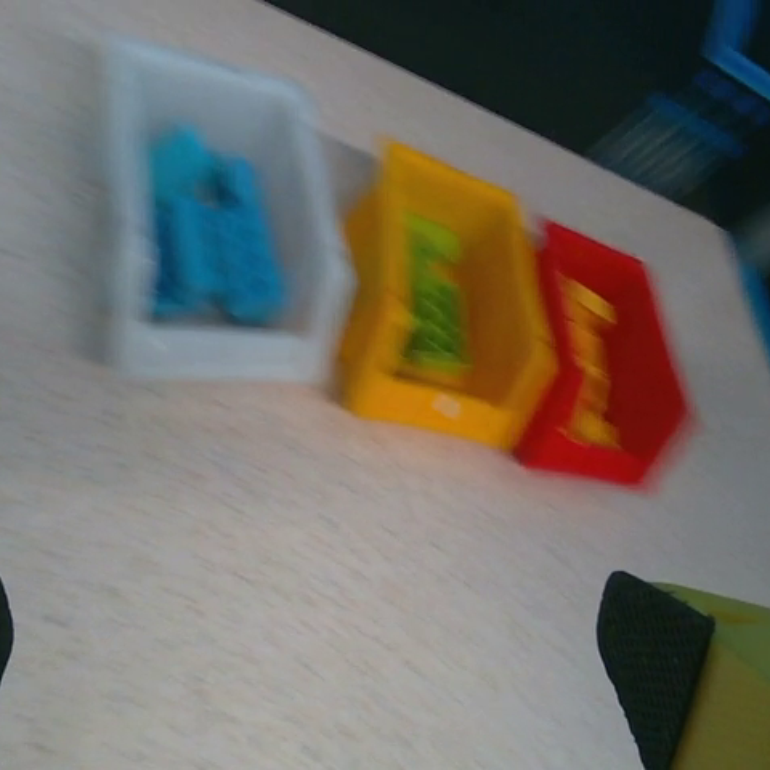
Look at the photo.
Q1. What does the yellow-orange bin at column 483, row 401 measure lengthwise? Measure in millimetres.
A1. 179 millimetres

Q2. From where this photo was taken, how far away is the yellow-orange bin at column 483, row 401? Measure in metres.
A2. 0.400 metres

